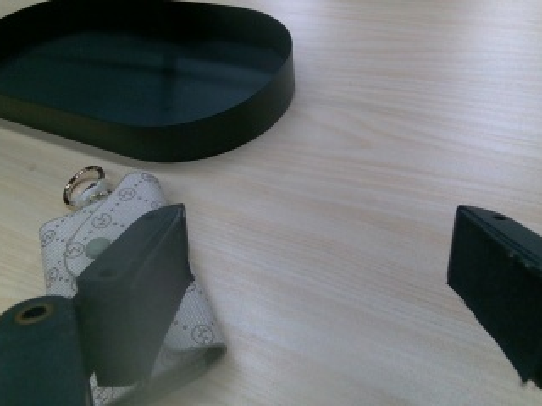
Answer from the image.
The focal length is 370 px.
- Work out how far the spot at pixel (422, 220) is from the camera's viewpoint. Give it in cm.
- 18.4 cm
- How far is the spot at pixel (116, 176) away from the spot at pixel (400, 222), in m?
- 0.173 m
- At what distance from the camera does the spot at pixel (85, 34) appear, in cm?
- 37.2 cm
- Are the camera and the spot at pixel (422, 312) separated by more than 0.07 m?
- yep
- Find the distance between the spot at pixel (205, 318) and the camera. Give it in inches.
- 5.7 in
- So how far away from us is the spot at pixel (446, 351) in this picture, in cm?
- 14.4 cm
